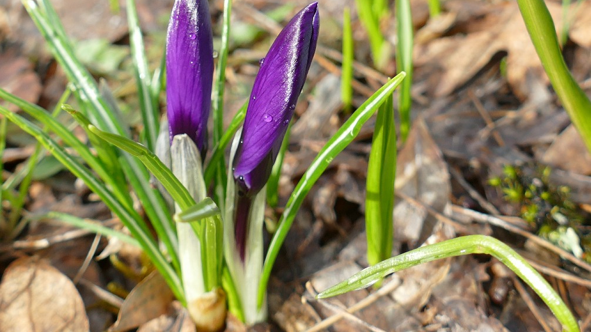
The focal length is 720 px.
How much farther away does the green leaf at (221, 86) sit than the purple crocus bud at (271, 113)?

I'd say 2.9 cm.

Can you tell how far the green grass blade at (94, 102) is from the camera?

The camera is 15.8 cm from the green grass blade at (94, 102).

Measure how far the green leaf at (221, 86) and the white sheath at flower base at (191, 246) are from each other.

~3.5 cm

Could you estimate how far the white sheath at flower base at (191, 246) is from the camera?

Roughly 14.7 cm.

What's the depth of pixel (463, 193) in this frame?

The depth is 18.3 cm.

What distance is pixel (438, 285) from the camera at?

Its depth is about 16.3 cm.

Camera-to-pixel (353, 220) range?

It's roughly 18.6 cm from the lens.

